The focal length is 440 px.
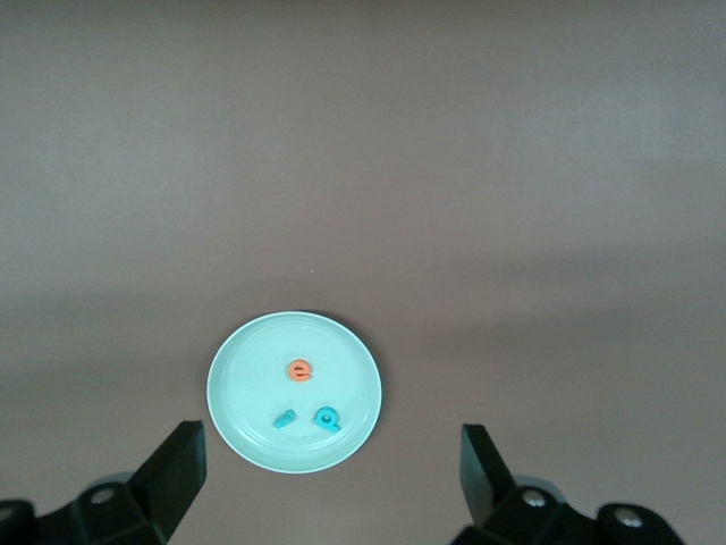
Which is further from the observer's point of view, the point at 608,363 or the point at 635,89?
the point at 608,363

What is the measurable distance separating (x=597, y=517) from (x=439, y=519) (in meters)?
0.523

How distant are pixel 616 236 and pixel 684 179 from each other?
0.310 ft

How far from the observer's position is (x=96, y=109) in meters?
0.462

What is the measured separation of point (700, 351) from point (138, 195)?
0.672 metres

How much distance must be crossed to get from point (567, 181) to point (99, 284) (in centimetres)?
53.8

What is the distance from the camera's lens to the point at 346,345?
0.505m

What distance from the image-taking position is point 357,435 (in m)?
0.511

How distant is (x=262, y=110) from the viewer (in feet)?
1.523

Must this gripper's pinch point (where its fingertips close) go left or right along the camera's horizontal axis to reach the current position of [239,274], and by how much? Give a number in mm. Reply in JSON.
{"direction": "left", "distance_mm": 131}

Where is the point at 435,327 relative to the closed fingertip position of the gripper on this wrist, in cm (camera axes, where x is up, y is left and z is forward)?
(-0.2, -9.1, 34.4)

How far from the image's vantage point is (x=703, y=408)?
0.530m

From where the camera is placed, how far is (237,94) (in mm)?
461

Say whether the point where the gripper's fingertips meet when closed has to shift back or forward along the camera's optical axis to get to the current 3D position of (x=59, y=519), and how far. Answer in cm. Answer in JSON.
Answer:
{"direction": "back", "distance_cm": 6.0}

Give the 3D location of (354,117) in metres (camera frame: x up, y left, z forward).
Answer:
(0.167, 0.012, 0.467)

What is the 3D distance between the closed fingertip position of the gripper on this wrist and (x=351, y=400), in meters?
0.363

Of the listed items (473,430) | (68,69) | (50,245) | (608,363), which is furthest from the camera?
(608,363)

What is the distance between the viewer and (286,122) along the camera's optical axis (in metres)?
0.467

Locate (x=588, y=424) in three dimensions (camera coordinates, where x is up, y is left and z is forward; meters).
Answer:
(-0.183, -0.271, 0.532)

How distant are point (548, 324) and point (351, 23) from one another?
1.296ft

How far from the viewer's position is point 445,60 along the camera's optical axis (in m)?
0.459

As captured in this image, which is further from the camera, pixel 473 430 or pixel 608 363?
pixel 608 363

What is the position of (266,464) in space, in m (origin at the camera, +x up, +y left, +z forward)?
(-0.223, 0.117, 0.510)

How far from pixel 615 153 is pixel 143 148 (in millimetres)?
513

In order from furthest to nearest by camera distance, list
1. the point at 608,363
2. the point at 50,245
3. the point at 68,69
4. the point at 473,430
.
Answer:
the point at 608,363
the point at 50,245
the point at 68,69
the point at 473,430

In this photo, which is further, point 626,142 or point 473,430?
point 626,142

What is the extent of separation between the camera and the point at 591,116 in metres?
0.470
